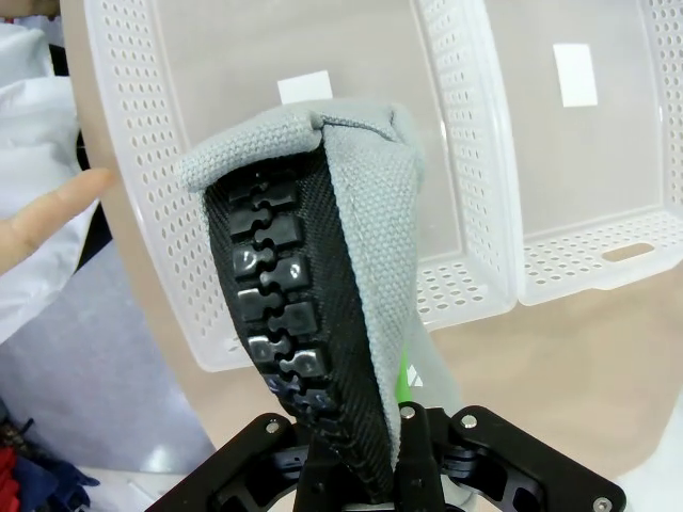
which is nearer, the spot at [348, 188] or the spot at [201, 129]
=> spot at [348, 188]
Relative to the camera, is the spot at [269, 268] farther off than the spot at [520, 450]?
=> No.
Ranking the spot at [170, 122] and the spot at [502, 392] by distance from the camera, which comes out farther?
=> spot at [502, 392]
Can you tell if the spot at [323, 126] is more than 100 millimetres away from the camera?
=> No.
